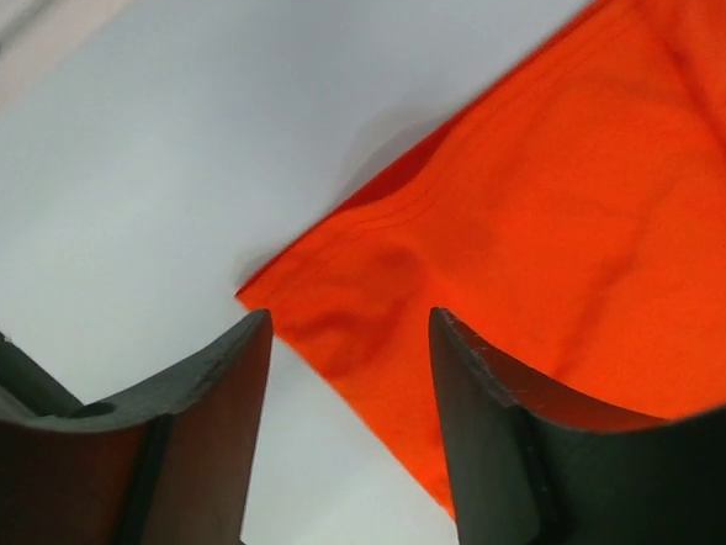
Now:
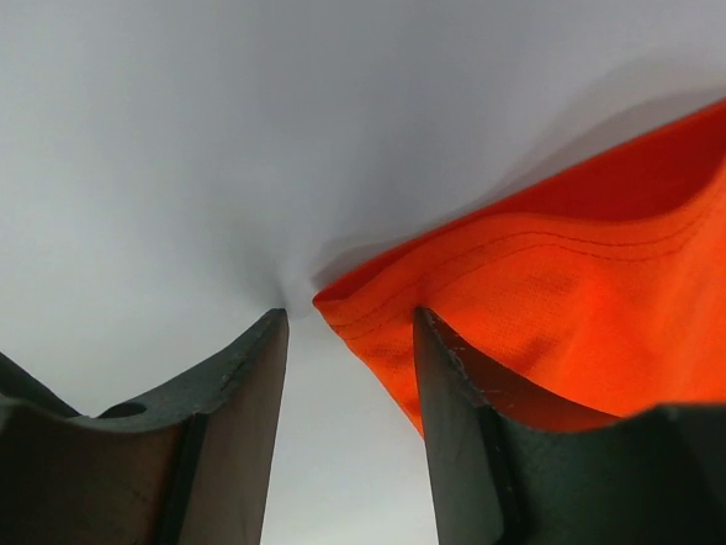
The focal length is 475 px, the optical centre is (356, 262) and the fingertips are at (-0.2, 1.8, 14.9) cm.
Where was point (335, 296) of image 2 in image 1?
[249, 291]
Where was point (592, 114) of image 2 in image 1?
[368, 148]
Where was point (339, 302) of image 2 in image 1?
[252, 295]
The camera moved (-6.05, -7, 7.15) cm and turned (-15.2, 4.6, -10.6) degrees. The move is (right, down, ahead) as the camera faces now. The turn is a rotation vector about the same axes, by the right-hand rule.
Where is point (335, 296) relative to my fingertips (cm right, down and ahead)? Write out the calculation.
In image 1: (249, 291)
Lens distortion: small
With the camera's turn undone = (249, 291) rotated by (15.2, -4.6, 10.6) degrees = (213, 138)
Parallax in y = 138 - 296 = -158 px
Pixels from centre = 138 - 262 = -124 px
Depth = (focal length * move down - pixels from centre * move ahead) / parallax = (475 * (-7) - (-124) * 7.15) / (-158) = (-3325 - (-886.6)) / (-158) = -2438.4 / (-158) = 15.4 cm
Right of the camera = (x - centre x) * depth / focal length = (335 - 356) * 15.4 / 475 = -0.7 cm
Down from the camera = (y - centre y) * depth / focal length = (296 - 262) * 15.4 / 475 = 1.1 cm
Offset = (right, down, depth) - fingertips = (-0.7, 1.1, 15.4) - (-0.2, 1.8, 14.9) = (-0.5, -0.7, 0.5) cm
Would closing now pinch that exact spot? maybe
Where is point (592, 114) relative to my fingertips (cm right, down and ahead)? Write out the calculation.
In image 1: (368, 148)
Lens distortion: small
With the camera's turn undone = (368, 148) rotated by (15.2, -4.6, 10.6) degrees = (365, 4)
Parallax in x = 365 - 592 = -227 px
Pixels from centre = 365 - 356 = 9 px
Depth = (focal length * move right - pixels from centre * move ahead) / parallax = (475 * (-6.05) - 9 * 7.15) / (-227) = (-2873.75 - 64.35) / (-227) = -2938.1 / (-227) = 12.9 cm
Right of the camera = (x - centre x) * depth / focal length = (592 - 356) * 12.9 / 475 = 6.4 cm
Down from the camera = (y - centre y) * depth / focal length = (114 - 262) * 12.9 / 475 = -4.0 cm
Offset = (right, down, depth) - fingertips = (6.4, -4.0, 12.9) - (-0.2, 1.8, 14.9) = (6.6, -5.8, -2.0) cm
Would closing now pinch that exact spot? no
